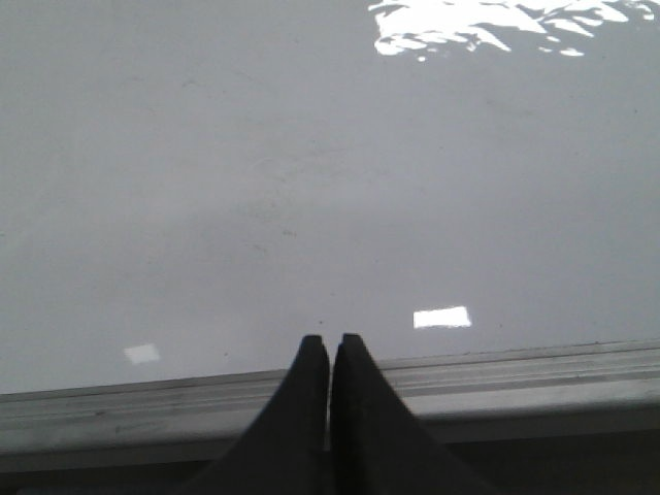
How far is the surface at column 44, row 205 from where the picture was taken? 24.0 centimetres, roughly.
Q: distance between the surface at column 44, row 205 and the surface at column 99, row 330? Just about 6.6 centimetres.
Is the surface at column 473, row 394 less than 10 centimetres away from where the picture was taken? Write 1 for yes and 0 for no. 0
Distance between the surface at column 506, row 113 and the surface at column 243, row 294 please That's roughly 13.5 centimetres.
